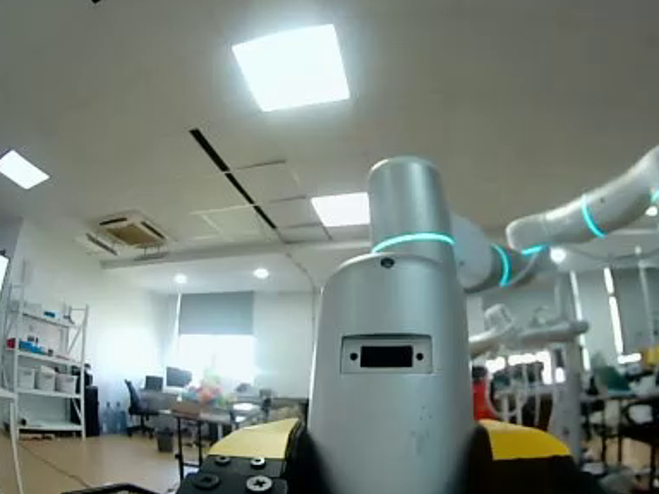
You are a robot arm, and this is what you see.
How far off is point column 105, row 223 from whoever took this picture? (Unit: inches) Approx. 149.6 inches
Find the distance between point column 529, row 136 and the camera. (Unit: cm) Approx. 237.3 centimeters
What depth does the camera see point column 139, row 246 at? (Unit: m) Approx. 4.435 meters
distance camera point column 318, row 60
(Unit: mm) Approx. 1878 millimeters
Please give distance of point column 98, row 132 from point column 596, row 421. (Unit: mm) Approx. 4980 millimeters
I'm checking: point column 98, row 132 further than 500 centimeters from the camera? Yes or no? No
